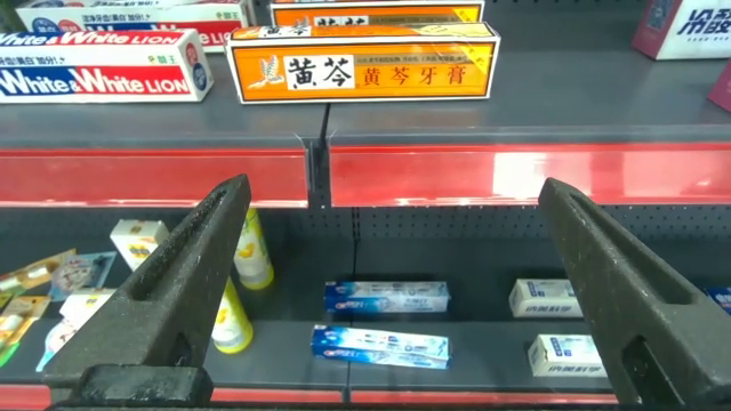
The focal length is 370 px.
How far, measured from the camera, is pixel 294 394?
529 millimetres
